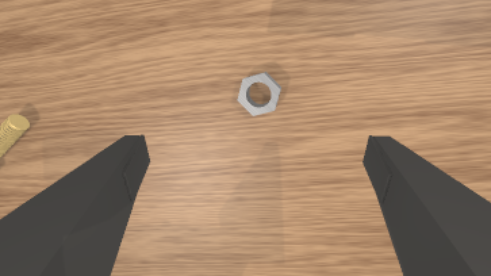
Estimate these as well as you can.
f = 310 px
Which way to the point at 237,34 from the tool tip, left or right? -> Left
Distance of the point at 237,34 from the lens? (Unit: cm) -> Approximately 21.3 centimetres
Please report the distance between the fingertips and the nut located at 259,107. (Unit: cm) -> Approximately 8.5 centimetres
